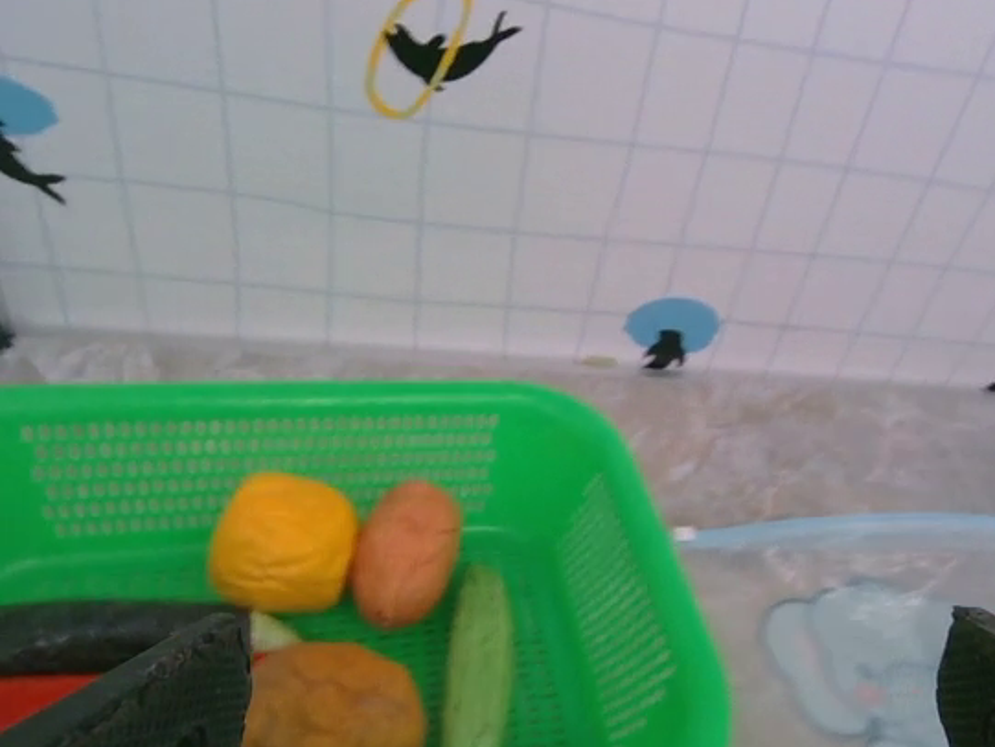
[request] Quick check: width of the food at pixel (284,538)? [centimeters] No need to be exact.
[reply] Probably around 7 cm.
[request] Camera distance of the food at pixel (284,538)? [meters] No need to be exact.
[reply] 0.36 m or so.
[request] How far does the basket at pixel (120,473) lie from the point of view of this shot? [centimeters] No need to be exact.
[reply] It's about 39 cm away.
